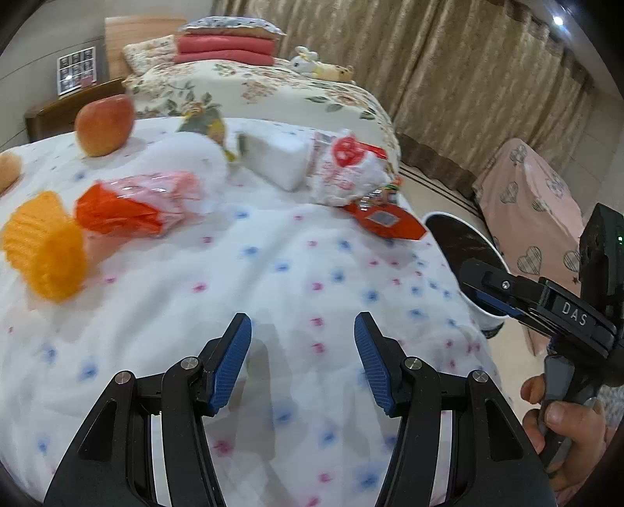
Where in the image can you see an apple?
[104, 125]

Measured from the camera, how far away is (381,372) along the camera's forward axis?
0.246 feet

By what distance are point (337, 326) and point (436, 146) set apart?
6.967 feet

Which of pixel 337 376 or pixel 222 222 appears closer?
pixel 337 376

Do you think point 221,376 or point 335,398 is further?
point 335,398

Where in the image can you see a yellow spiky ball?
(47,250)

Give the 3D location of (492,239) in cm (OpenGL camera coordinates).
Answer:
(150.4, 13.3, -144.1)

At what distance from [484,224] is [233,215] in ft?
7.03

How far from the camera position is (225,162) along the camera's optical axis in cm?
20.2

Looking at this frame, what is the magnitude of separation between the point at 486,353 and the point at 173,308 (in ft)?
0.81

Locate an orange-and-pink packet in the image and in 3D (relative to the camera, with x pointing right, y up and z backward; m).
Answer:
[133,207], at (-0.114, 0.033, -0.133)

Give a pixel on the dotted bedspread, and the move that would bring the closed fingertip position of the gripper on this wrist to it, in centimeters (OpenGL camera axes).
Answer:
(273, 281), offset (-1.8, 1.8, -2.7)

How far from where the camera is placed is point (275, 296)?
0.490ft

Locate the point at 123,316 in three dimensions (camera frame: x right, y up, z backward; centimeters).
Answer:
(-10.5, -3.6, -11.1)

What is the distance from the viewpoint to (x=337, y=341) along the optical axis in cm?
13.7

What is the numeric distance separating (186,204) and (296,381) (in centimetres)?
13.4

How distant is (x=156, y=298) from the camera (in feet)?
0.41

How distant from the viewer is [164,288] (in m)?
0.13

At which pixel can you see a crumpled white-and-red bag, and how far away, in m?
(343, 172), 0.199 m

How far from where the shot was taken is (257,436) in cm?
9.0

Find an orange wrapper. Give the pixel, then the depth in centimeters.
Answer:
(390, 224), 20.0 centimeters

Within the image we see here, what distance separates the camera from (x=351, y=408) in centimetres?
11.0
